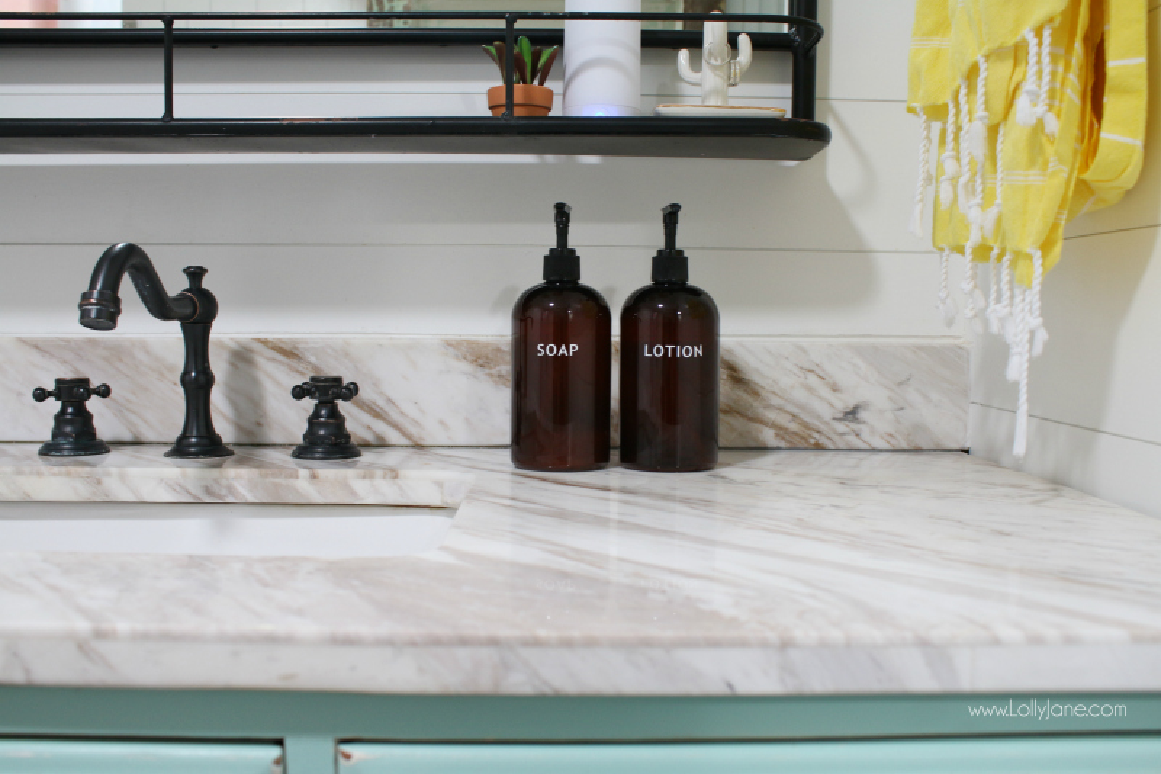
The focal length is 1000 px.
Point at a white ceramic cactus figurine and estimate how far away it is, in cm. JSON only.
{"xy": [717, 64], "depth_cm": 81.5}
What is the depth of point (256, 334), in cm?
89.0
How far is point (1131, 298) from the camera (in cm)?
67.7
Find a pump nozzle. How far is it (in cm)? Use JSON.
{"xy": [562, 251], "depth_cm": 75.9}
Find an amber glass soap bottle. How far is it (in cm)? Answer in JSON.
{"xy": [668, 368], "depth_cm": 75.3}
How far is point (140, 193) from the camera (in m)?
0.890
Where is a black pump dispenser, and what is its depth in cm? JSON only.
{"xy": [562, 365], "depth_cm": 74.8}
